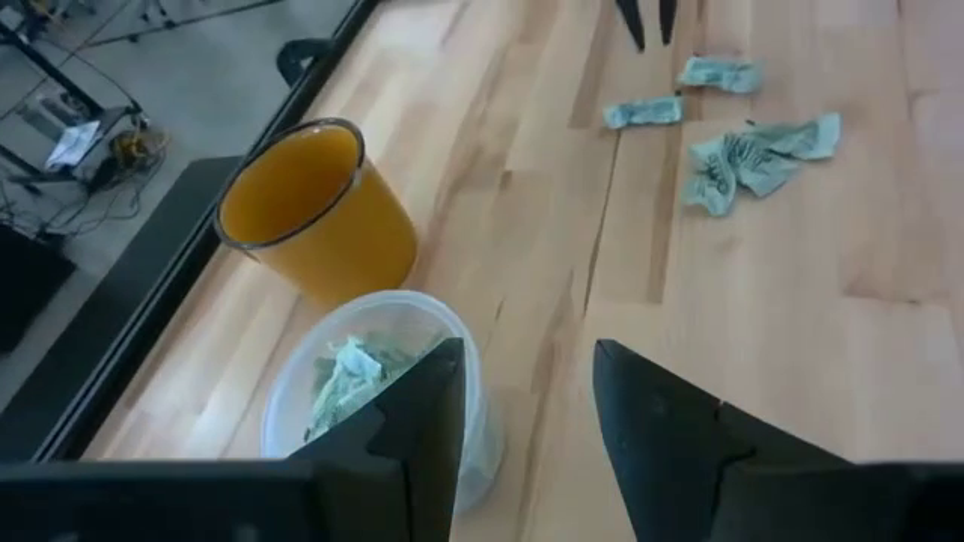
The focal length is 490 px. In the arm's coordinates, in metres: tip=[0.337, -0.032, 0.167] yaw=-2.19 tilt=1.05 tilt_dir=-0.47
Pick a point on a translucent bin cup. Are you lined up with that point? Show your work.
Translucent bin cup: at (407, 315)
Spot straight below the gripper: (597, 524)
Offset right in the picture ≈ -0.072 m
Offset up in the picture ≈ 0.079 m
Picture right, in the arm's axes = (cos(yaw), sin(yaw)) = (cos(-2.19), sin(-2.19)) = (-0.580, -0.814)
Picture up, in the arm's axes = (-sin(yaw), cos(yaw)) = (0.814, -0.580)
Move = offset right × picture right + offset up × picture up = -0.072 × (-0.580, -0.814) + 0.079 × (0.814, -0.580) = (0.106, 0.013) m
Goal = tip + move = (0.337, -0.032) + (0.106, 0.013) = (0.443, -0.019) m
Length of the move = √(0.106² + 0.013²) = 0.107 m
Lined up (within 0.02 m)? 0.107 ≥ 0.02, so no
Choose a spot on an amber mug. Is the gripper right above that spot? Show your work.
Amber mug: at (289, 200)
Spot straight below the gripper: (597, 524)
Offset right in the picture ≈ -0.188 m
Offset up in the picture ≈ 0.214 m
Picture right, in the arm's axes = (cos(yaw), sin(yaw)) = (cos(-2.19), sin(-2.19)) = (-0.580, -0.814)
Picture up, in the arm's axes = (-sin(yaw), cos(yaw)) = (0.814, -0.580)
Move = offset right × picture right + offset up × picture up = -0.188 × (-0.580, -0.814) + 0.214 × (0.814, -0.580) = (0.283, 0.029) m
Goal = tip + move = (0.337, -0.032) + (0.283, 0.029) = (0.620, -0.003) m
Length of the move = √(0.283² + 0.029²) = 0.284 m
Lined up (within 0.02 m)? 0.284 ≥ 0.02, so no
